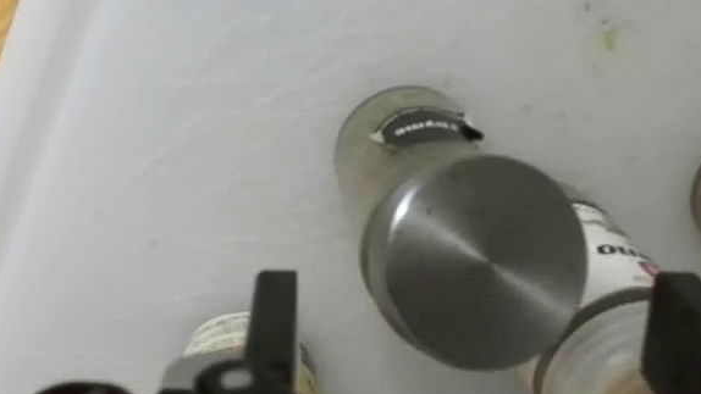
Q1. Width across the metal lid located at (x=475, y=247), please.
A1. ~4.4 centimeters

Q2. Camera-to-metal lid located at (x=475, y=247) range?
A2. ~18.0 centimeters

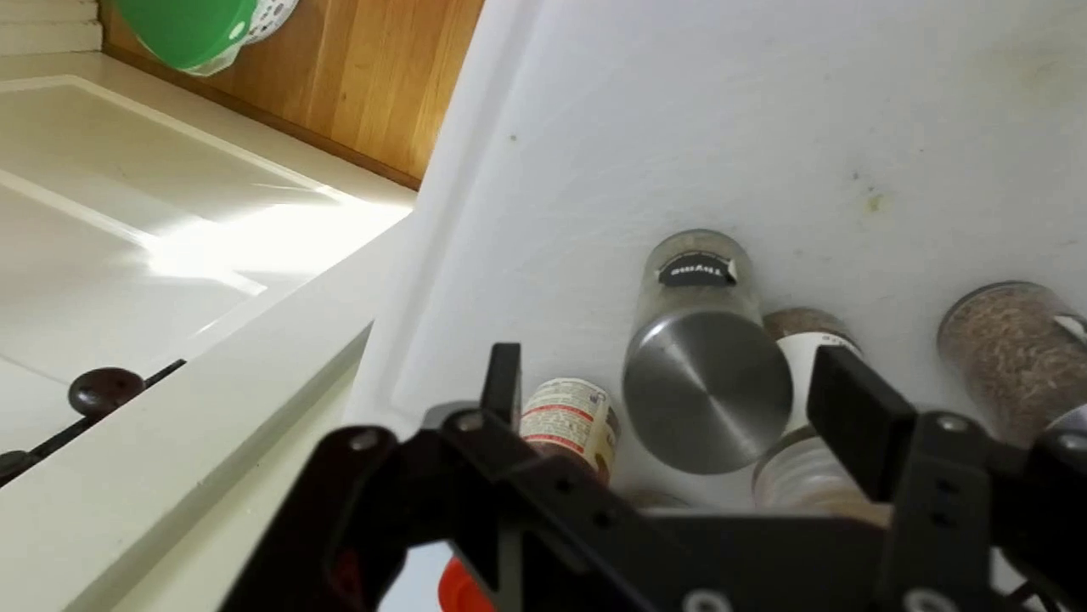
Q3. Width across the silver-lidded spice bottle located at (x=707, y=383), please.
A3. ~3.9 centimeters

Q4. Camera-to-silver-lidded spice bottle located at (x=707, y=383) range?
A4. ~16.1 centimeters

